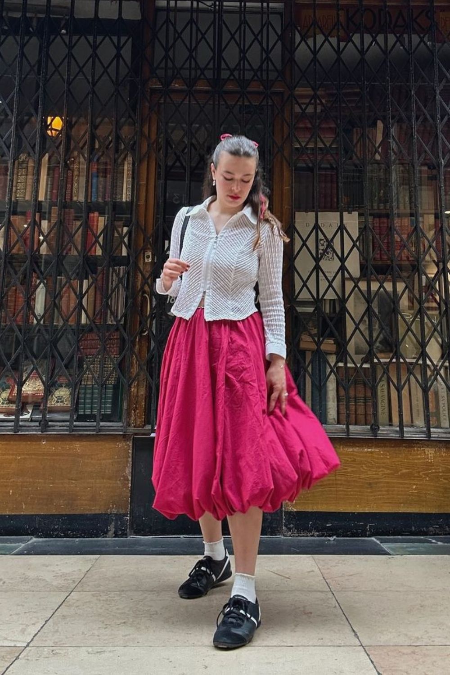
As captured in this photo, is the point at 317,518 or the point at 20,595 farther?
the point at 317,518

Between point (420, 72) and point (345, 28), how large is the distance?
2.32ft

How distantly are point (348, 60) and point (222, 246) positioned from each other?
2825 millimetres

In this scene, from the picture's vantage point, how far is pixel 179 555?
285 cm

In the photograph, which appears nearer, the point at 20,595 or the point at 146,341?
the point at 20,595

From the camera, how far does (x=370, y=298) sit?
3.52 metres

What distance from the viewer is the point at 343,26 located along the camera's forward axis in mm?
3861

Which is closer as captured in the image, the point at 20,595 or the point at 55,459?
the point at 20,595

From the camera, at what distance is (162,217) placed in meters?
3.59

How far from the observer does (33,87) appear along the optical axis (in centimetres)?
370

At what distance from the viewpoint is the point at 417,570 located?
2570 mm

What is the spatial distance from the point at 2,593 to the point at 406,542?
7.88ft

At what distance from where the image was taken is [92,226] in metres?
3.64

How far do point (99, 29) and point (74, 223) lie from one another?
1.59 m

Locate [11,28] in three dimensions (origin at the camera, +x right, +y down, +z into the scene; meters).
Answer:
(-1.69, -2.44, 3.74)

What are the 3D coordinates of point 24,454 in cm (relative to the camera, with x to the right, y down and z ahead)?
(-137, 80, 324)

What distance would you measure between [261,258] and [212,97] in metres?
2.28

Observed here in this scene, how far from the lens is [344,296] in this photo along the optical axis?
356 cm

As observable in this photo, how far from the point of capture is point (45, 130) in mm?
3639

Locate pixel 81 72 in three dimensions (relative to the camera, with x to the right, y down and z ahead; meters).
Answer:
(-1.10, -2.04, 3.65)

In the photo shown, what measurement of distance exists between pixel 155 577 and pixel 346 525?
4.70ft
